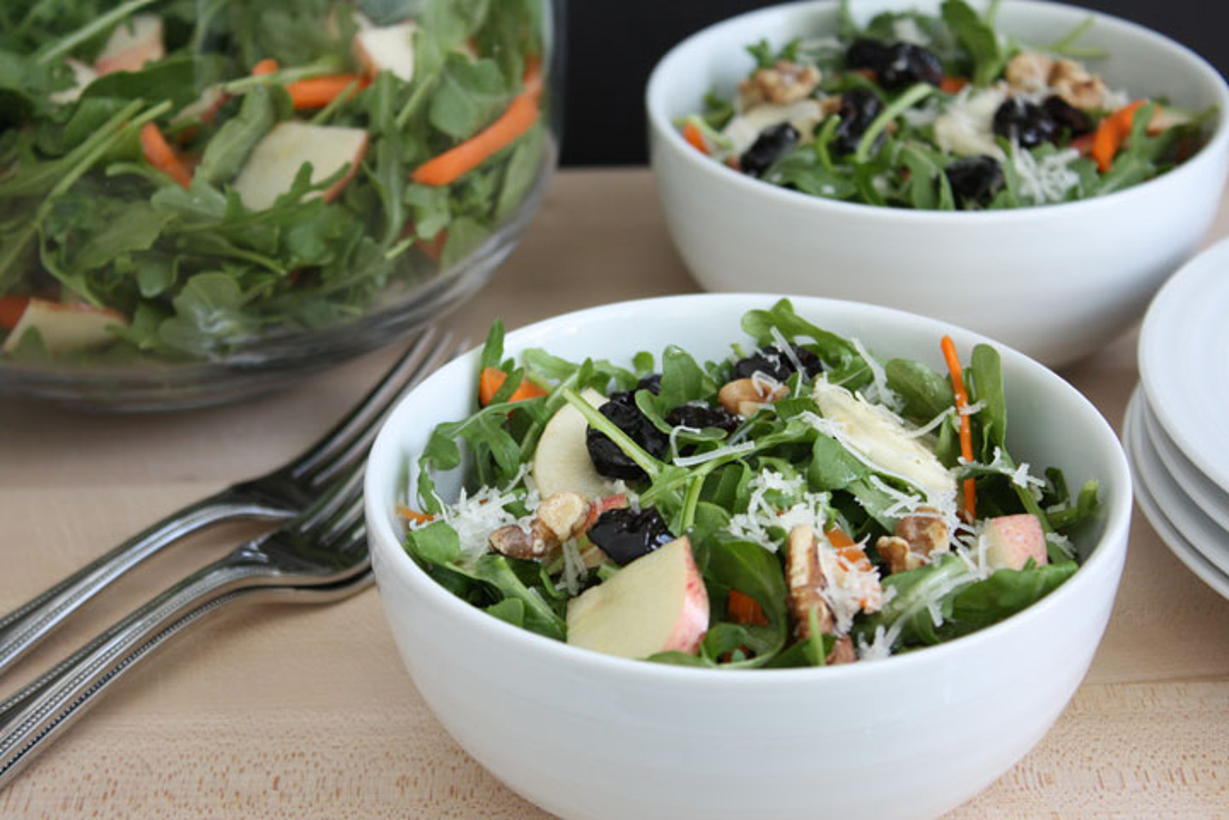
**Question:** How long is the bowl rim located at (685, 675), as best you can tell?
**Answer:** 5.6 inches

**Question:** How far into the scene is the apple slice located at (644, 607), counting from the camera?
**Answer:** 14.7 inches

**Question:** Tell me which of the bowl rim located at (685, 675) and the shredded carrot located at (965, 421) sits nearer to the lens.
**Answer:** the bowl rim

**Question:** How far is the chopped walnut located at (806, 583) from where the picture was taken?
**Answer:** 14.7 inches

